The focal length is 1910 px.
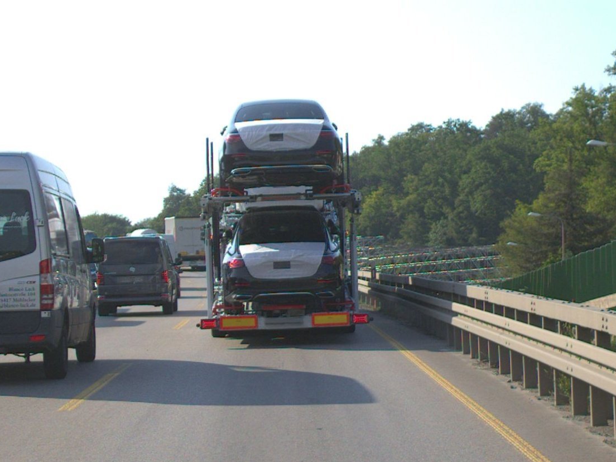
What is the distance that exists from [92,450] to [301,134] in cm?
1419

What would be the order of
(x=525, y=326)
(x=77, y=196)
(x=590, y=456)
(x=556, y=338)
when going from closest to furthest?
(x=590, y=456) < (x=556, y=338) < (x=525, y=326) < (x=77, y=196)

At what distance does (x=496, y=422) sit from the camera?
15853 millimetres

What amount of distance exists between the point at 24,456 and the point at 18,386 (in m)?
7.55

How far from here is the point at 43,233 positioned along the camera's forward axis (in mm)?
20705

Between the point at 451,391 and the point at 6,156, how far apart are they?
219 inches

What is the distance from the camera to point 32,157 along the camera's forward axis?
20930mm

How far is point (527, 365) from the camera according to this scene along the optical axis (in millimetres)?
21056

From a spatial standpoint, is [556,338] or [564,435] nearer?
[564,435]

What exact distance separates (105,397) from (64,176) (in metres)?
3.96

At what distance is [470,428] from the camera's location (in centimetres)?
1542

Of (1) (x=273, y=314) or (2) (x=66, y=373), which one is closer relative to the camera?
(2) (x=66, y=373)

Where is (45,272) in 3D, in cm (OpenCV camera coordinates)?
(-285, 44, 2075)

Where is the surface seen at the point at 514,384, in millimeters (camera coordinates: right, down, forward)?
(2165, 1592, 20002)

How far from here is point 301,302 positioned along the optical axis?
97.8 ft

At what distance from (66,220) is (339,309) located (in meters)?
9.43

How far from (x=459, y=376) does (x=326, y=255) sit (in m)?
7.38

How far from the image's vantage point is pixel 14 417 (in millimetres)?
16940

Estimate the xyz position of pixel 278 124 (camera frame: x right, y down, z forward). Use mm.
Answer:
(-438, -1551, 28031)

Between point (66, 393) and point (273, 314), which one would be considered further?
point (273, 314)

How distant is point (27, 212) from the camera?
2076 cm

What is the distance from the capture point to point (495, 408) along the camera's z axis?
676 inches

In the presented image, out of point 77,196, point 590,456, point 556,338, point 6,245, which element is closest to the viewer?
point 590,456
